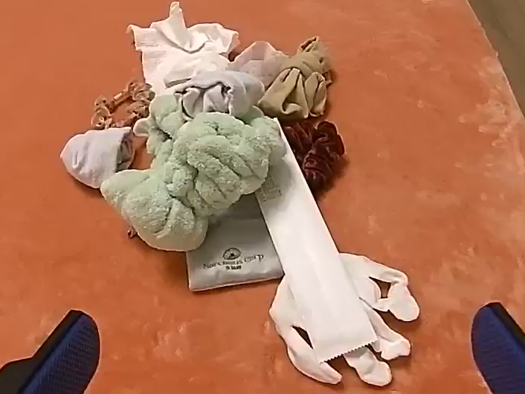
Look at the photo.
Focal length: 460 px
Q: Someone wants to drag the green fluffy sock to the long white wrapper. Do they drag it right or left in the picture?
A: right
Q: The crumpled white tissue is fixed in place; which horizontal direction should the tan cloth at (295,86) be shifted to reach it?
A: left
Q: State whether the crumpled white tissue lies to the right or left of the dark red scrunchie as seen in the image.
A: left
Q: Is the dark red scrunchie narrow enough to fit between gripper fingers opened all the way to 2.3 cm? True or false?
A: false
